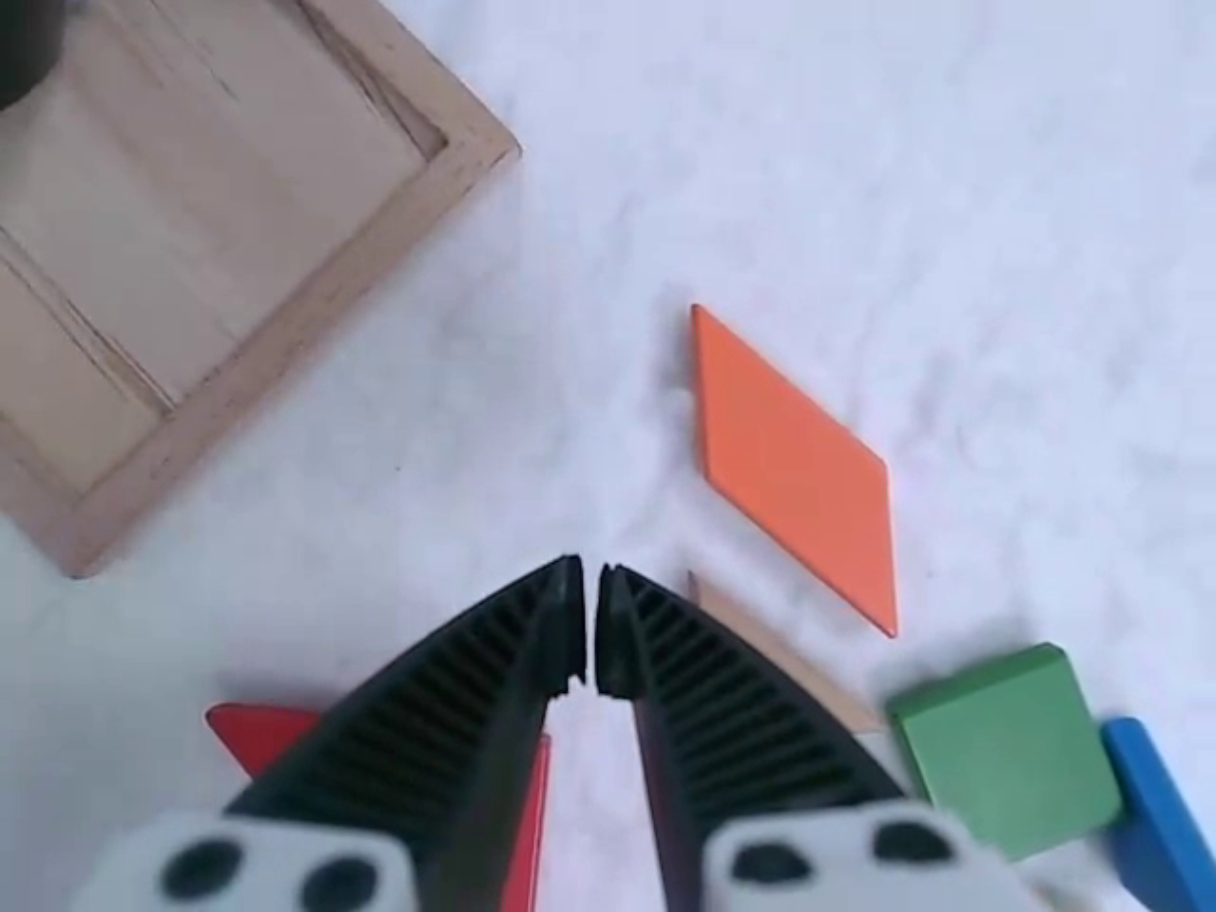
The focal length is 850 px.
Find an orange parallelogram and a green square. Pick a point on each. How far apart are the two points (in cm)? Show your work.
Orange parallelogram: pixel (797, 466), depth ≈ 16.6 cm
Green square: pixel (1007, 747), depth ≈ 16.5 cm
Gap across the image ≈ 6.7 cm
Depth gap = 16.6 - 16.5 = 0.1 cm
Straight-line distance = √(gap across the image² + depth gap²) = √(6.7² + 0.1²) = 6.7 cm
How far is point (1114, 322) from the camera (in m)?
0.17
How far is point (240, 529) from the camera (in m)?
0.17
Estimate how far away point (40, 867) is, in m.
0.17
